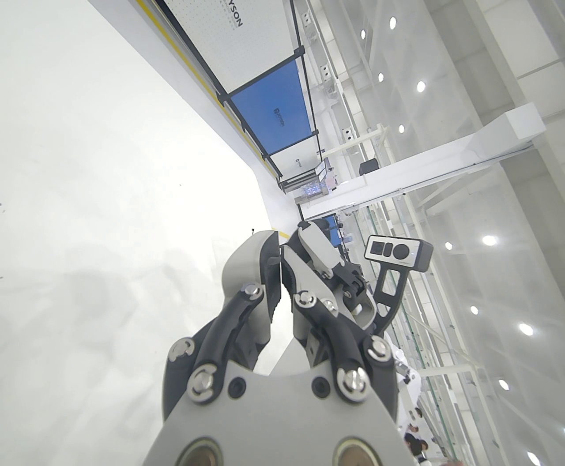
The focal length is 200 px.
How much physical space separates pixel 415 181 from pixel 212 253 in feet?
11.181

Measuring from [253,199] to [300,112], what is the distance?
195.7 cm

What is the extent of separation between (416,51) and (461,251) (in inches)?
134.67

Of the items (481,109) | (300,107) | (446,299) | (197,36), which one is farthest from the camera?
(446,299)

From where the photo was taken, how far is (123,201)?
0.215m

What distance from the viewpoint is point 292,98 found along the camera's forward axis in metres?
1.943

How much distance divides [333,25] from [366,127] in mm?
2227

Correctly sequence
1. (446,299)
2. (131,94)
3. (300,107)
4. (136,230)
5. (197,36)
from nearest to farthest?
(136,230) < (131,94) < (197,36) < (300,107) < (446,299)

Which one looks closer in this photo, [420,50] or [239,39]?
[239,39]

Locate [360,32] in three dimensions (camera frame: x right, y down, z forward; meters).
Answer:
(1.825, -4.247, 4.127)

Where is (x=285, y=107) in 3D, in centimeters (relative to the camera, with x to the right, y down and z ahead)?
(12.5, -131.2, 202.1)

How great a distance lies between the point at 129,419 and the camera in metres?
0.169

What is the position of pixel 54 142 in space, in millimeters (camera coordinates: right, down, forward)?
(-186, -79, 167)

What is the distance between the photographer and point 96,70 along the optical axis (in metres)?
0.221

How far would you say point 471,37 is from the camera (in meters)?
2.593

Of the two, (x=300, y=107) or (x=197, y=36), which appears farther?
(x=300, y=107)

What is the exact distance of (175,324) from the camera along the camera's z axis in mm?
239

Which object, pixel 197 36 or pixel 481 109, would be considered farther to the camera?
pixel 481 109

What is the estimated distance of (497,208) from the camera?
9.067 ft

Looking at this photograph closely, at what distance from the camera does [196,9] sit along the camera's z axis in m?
1.217

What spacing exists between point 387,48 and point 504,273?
14.114ft

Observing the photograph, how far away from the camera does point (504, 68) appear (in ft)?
7.810

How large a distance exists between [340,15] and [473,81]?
3.179 meters
